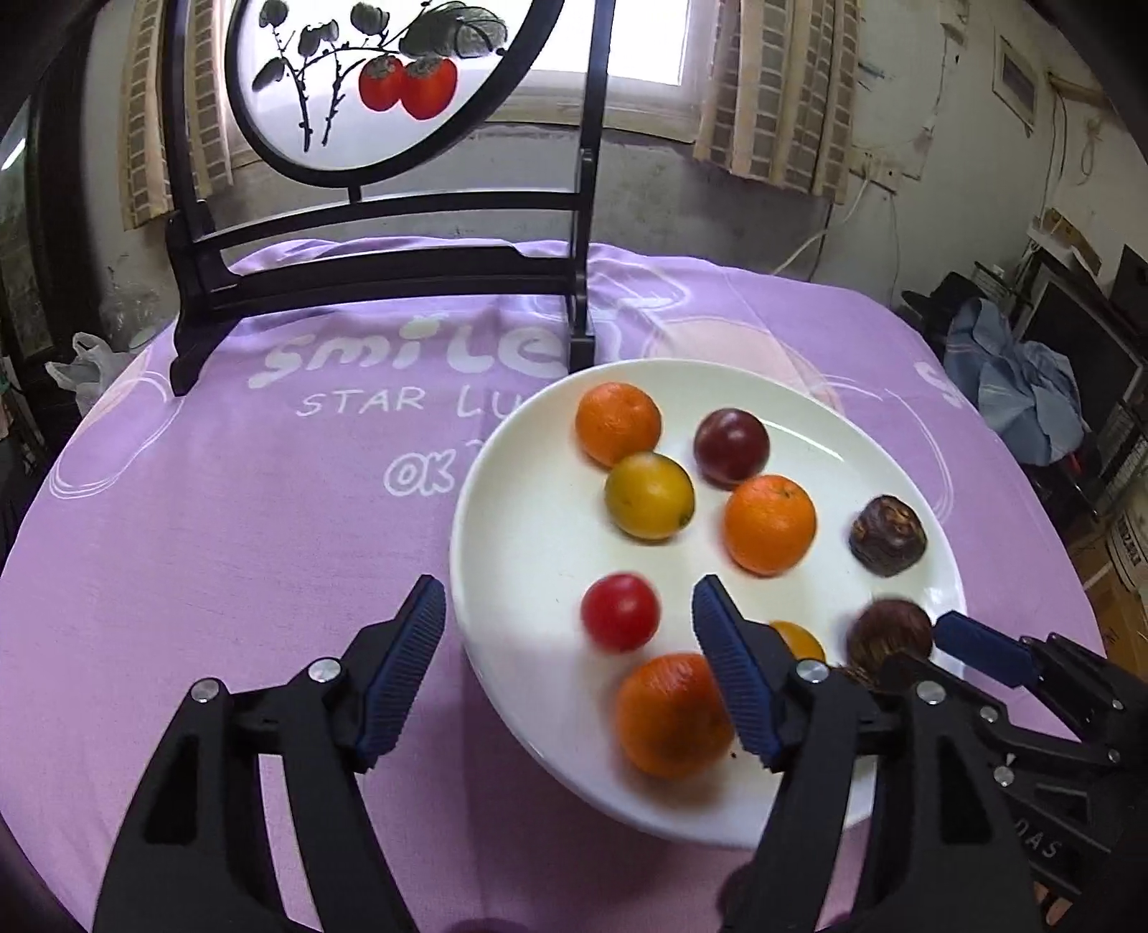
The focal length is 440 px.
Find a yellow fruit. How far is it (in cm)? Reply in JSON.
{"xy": [650, 496], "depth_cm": 17.9}
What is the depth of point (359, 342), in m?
0.296
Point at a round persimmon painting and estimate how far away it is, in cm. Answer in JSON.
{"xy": [371, 120], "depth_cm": 20.4}
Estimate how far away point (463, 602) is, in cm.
14.2
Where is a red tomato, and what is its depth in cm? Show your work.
Position in the image: (619, 612)
Opposite edges: (585, 631), (656, 596)
Size in the image = sqrt((656 - 585)^2 + (631 - 596)^2) = 79 px
True size ≈ 2.8 cm
Depth = focal length * true size / size in the image = 440 * 2.8 / 79 = 15.6 cm
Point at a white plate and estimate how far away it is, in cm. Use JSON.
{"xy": [532, 532], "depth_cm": 19.2}
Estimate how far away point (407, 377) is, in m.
0.267
